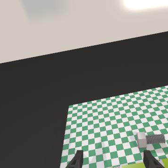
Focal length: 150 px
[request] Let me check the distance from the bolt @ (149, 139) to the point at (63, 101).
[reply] ~2.01 m
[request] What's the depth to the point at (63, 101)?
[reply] ~2.26 m
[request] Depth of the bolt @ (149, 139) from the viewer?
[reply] ~0.30 m
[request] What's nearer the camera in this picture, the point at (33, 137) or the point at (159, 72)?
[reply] the point at (33, 137)
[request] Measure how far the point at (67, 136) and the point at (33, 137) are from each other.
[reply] ~1.54 m
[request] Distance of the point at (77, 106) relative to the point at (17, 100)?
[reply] ~2.39 m
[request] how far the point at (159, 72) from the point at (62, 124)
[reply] ~1.71 m
